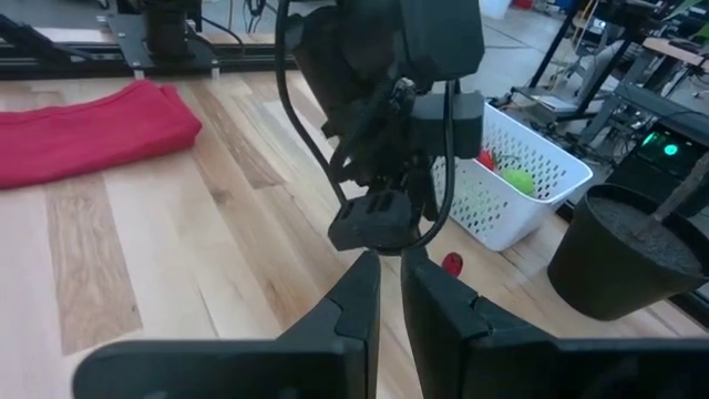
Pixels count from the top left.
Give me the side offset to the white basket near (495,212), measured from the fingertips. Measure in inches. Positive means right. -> 5.4
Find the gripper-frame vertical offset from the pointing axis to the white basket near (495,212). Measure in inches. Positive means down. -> 3.5
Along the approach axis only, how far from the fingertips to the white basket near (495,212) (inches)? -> 10.1
